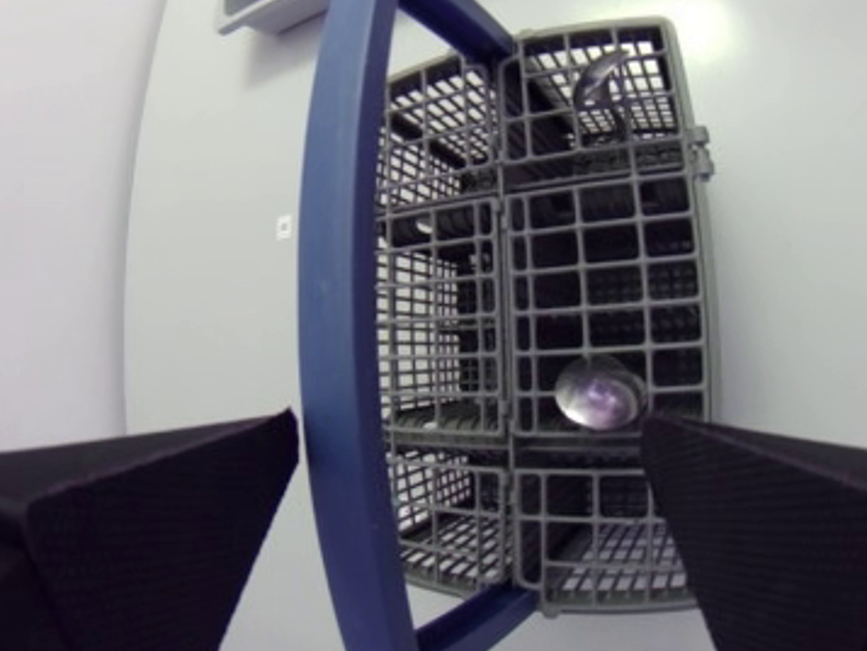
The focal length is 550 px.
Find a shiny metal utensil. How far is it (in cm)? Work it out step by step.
Pixel: (601, 392)
Edge pixels: (557, 392), (644, 392)
Apparent span = 644 − 557 = 87 px
True span ≈ 2.9 cm
Distance from the camera = focal length × true span ÷ apparent span = 550 × 2.9 ÷ 87 = 18.3 cm
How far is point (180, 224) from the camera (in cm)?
48.4
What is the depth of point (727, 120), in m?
0.279
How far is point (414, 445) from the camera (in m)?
0.213
